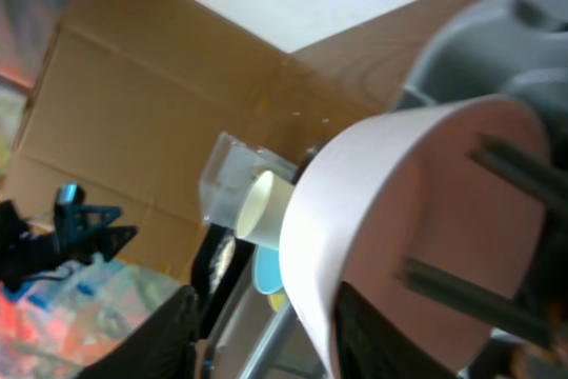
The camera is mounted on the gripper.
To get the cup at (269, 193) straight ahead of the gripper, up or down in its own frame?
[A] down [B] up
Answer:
A
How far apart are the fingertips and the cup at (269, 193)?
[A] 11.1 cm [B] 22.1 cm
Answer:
B
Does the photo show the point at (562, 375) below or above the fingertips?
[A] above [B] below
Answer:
B
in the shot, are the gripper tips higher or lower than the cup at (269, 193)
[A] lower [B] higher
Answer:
A
